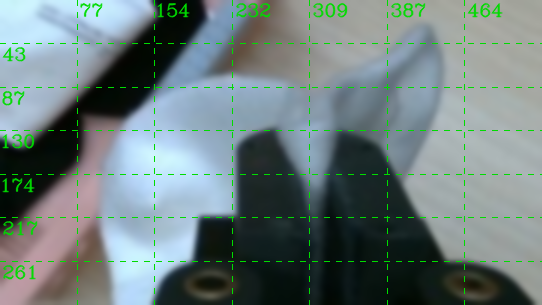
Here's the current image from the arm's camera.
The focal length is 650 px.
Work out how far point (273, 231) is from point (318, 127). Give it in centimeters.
3.5 cm

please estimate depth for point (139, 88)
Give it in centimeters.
29.8 cm

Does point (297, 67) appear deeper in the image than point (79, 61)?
yes

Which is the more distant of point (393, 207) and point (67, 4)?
point (67, 4)

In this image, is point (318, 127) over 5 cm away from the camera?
yes

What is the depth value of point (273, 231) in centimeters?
7.8 cm

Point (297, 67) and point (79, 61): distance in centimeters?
10.6 cm

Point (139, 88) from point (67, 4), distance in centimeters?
5.1 cm

